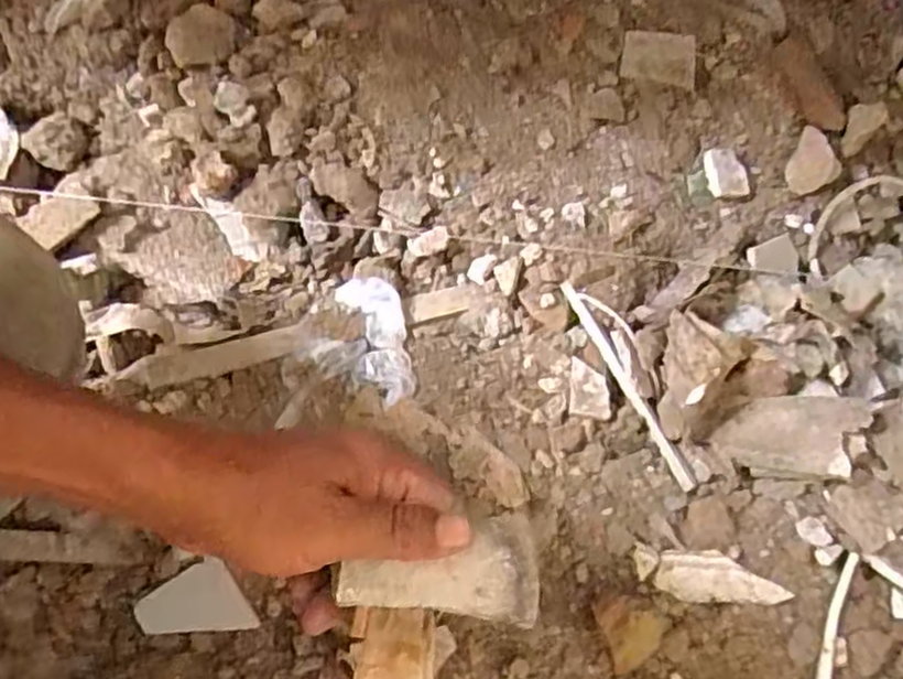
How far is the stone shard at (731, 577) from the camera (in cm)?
50.9
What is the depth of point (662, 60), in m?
0.619
